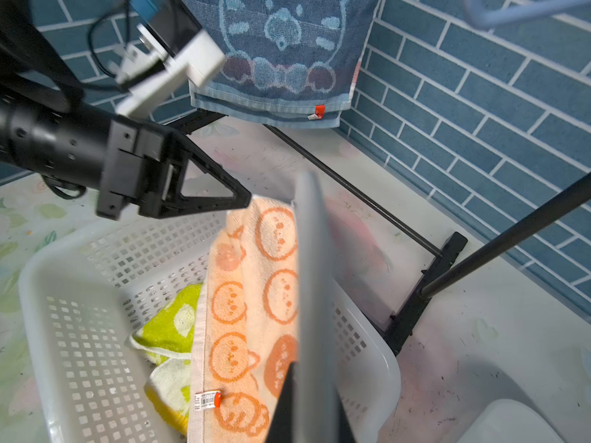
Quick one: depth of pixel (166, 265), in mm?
382mm

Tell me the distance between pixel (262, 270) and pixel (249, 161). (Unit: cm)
33.9cm

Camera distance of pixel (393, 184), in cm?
54.1cm

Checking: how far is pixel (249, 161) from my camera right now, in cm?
54.2cm

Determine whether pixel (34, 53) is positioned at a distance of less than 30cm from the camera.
yes

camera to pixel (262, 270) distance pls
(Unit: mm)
253mm

